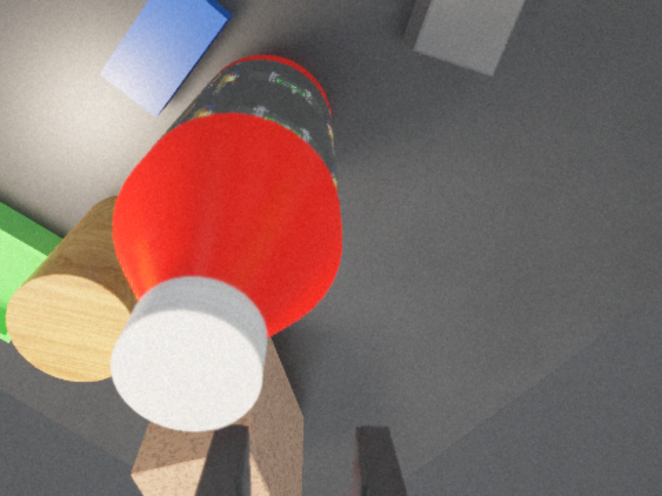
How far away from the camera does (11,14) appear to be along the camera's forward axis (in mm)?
264

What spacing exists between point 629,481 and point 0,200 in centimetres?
170.5

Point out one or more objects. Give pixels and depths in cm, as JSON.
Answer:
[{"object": "cylinder", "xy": [75, 302], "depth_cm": 23.3}, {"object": "box", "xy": [271, 444], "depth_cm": 29.1}, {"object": "block", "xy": [464, 31], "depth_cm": 23.9}, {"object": "bottle", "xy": [225, 241], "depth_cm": 13.2}]

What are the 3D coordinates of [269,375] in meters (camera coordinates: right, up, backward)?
(-0.034, -0.071, -0.322)

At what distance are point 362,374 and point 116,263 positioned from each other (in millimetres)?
176

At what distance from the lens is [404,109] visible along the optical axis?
28.9 cm

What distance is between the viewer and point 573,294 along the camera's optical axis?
33.9 centimetres

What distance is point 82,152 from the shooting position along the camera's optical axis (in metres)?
0.294

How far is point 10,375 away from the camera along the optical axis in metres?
0.357

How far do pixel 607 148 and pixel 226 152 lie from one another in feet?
0.747

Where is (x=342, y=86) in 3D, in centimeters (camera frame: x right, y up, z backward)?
(0.6, 7.9, -28.3)

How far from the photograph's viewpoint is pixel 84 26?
26.8 cm

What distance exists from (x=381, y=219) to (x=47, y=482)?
1579 mm

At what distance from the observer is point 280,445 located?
0.307 metres

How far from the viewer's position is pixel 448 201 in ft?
1.022
